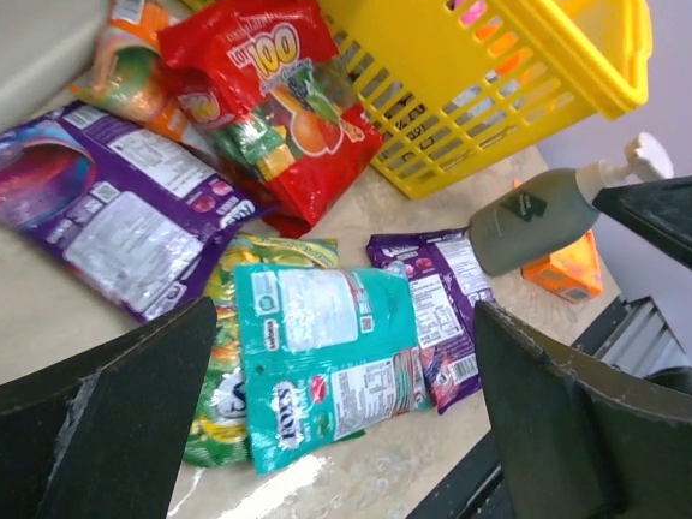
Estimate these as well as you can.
(1) If this photo were cut into a left photo and a right photo, which one, left or right, would the purple bag at (137, 218) mostly fit into?
Solution: Left.
(2) Laying a cloth over one half of the frame, left or right, which half leaves the purple bag at (137, 218) uncovered?
Solution: Right.
